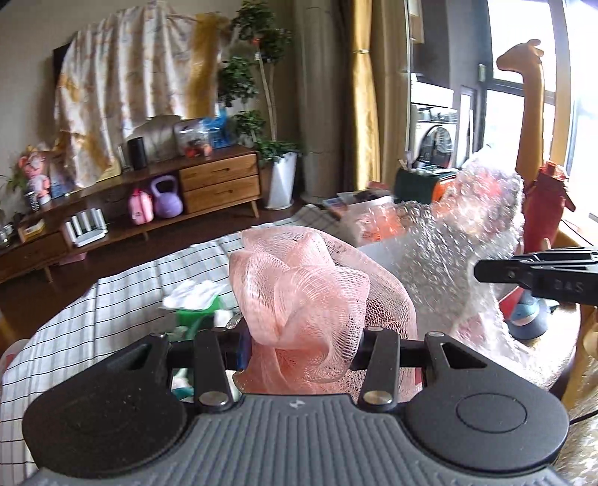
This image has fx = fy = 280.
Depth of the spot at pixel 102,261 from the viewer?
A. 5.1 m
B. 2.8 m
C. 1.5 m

C

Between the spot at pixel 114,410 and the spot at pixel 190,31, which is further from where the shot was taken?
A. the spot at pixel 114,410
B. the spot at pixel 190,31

B

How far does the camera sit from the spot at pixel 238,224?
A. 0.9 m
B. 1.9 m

B

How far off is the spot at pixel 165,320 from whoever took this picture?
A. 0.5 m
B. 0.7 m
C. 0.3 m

A

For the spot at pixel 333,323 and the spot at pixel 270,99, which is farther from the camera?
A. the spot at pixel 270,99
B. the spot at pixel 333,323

A

